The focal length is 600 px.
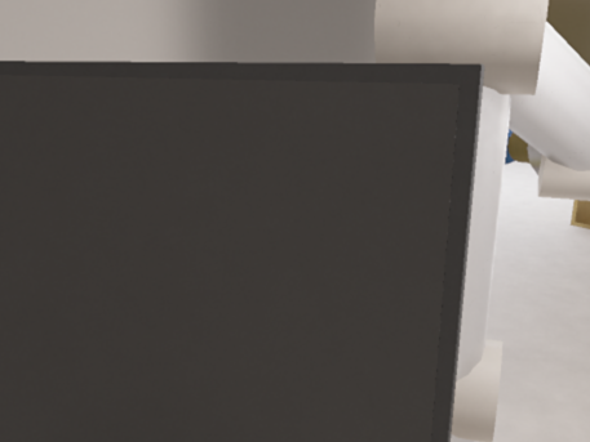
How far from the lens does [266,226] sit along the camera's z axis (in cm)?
33.7

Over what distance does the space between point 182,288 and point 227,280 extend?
3.6 cm

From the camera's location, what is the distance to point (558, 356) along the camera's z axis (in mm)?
965

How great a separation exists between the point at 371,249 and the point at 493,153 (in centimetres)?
21.7

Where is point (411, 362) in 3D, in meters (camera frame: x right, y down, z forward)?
(0.062, 0.076, 0.315)

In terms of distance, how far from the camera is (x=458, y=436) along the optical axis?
1.973ft

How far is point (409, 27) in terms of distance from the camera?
1.409ft

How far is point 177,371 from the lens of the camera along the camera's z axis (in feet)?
1.29

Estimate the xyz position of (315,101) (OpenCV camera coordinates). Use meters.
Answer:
(0.011, -0.061, 0.307)

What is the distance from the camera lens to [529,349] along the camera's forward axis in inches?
38.86

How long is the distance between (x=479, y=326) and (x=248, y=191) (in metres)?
0.32

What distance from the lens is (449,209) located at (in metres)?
0.29

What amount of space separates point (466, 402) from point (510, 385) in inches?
13.49

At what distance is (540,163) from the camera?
652 mm

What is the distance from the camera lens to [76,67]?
14.75 inches

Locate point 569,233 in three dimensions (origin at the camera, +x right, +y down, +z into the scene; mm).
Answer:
(782, 37, 1687)
